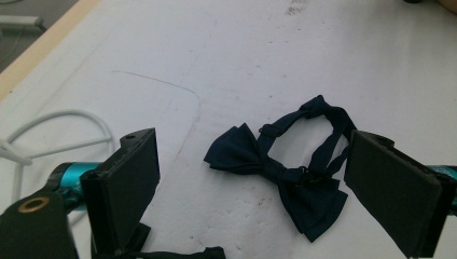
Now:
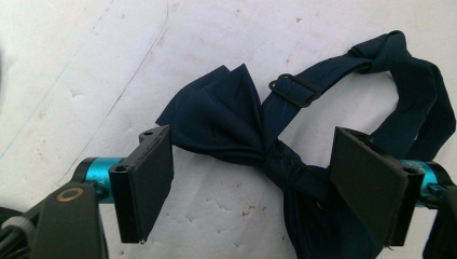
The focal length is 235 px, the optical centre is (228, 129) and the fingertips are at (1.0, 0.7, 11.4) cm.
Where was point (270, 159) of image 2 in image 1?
[265, 166]
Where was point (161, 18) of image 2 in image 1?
[196, 108]
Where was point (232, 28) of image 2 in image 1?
[235, 106]
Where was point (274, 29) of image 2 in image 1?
[258, 103]
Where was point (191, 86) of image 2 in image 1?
[219, 139]
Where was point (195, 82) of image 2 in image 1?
[221, 136]
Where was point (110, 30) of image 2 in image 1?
[170, 118]
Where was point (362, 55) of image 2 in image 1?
[305, 109]
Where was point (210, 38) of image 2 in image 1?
[225, 113]
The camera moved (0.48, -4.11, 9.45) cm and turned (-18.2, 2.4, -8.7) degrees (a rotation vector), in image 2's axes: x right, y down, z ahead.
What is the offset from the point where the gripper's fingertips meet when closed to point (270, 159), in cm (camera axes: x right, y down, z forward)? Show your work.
Match in image 1: (265, 166)
Lens distortion: small
Corrected for the turn = (265, 166) rotated by (18.2, -2.4, 8.7) degrees = (255, 95)
Shift in y = 95 - 159 = -64 px
Pixels from centre = 95 - 129 = -34 px
Depth = (focal length · move down - pixels from centre · move ahead) / shift = (235 · (-4.11) - (-34) · 9.45) / (-64) = (-965.85 - (-321.3)) / (-64) = -644.55 / (-64) = 10.1 cm
Right of the camera = (x - centre x) · depth / focal length = (270 - 228) · 10.1 / 235 = 1.8 cm
Down from the camera = (y - centre y) · depth / focal length = (159 - 129) · 10.1 / 235 = 1.3 cm
From the fingertips = (right, down, depth) - fingertips = (1.8, 1.3, 10.1) - (1.0, 0.7, 11.4) = (0.8, 0.6, -1.3) cm
Between the fingers? yes
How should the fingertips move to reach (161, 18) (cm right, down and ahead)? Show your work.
Match in image 1: (196, 108)
Lens distortion: small
Corrected for the turn = (196, 108) rotated by (18.2, -2.4, 8.7) degrees = (193, 22)
Shift in x = 193 - 161 = 32 px
Pixels from centre = 193 - 228 = -35 px
Depth = (focal length · move right - pixels from centre · move ahead) / shift = (235 · 0.48 - (-35) · 9.45) / 32 = (112.8 - (-330.75)) / 32 = 443.55 / 32 = 13.9 cm
Right of the camera = (x - centre x) · depth / focal length = (161 - 228) · 13.9 / 235 = -4.0 cm
Down from the camera = (y - centre y) · depth / focal length = (18 - 129) · 13.9 / 235 = -6.6 cm
From the fingertips = (right, down, depth) - fingertips = (-4.0, -6.6, 13.9) - (1.0, 0.7, 11.4) = (-5.0, -7.3, 2.5) cm
Between the fingers? no
